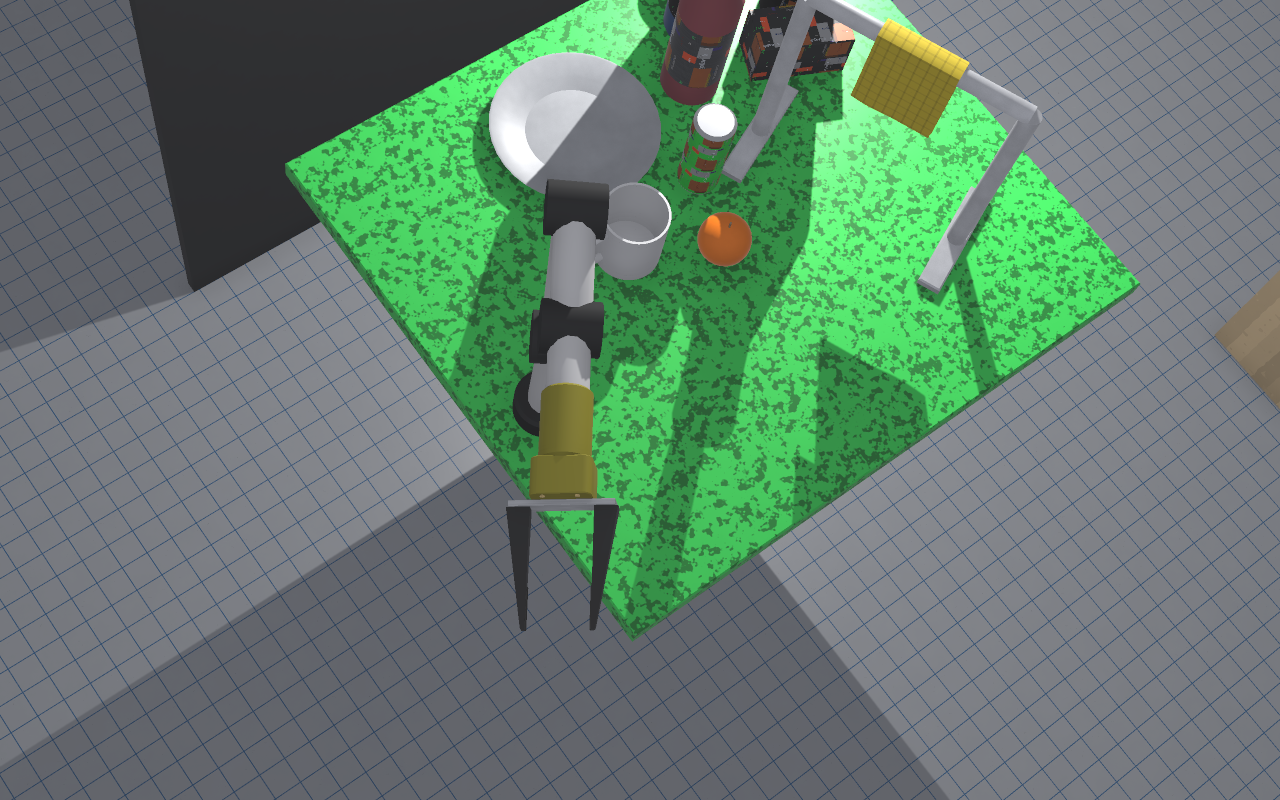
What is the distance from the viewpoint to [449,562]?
294.6cm

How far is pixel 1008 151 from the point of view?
202.5 cm

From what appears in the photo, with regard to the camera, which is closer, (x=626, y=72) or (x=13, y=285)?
(x=626, y=72)

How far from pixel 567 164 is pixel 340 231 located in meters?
0.294

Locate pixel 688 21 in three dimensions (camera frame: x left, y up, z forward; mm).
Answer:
(-58, 453, 2122)

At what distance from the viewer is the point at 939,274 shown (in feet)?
7.237

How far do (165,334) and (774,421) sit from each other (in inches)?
53.17

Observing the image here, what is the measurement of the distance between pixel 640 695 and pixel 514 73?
1.130 metres

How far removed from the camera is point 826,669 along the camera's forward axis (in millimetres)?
2963

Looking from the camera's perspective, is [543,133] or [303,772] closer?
[543,133]

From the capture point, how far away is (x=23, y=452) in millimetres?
2920

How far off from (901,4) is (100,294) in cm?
164.0

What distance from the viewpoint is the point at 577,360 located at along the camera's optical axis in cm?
175.0

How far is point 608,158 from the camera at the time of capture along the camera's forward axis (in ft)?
7.269

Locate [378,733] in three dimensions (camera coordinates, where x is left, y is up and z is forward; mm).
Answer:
(415, -530, 2819)

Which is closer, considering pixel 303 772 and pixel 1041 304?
pixel 1041 304

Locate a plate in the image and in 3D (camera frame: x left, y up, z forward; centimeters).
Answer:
(574, 122), at (8.2, 34.9, 222.9)

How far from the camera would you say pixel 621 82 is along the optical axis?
7.380 ft

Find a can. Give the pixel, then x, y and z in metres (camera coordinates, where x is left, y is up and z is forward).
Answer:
(706, 148), at (-0.079, 0.300, 2.115)
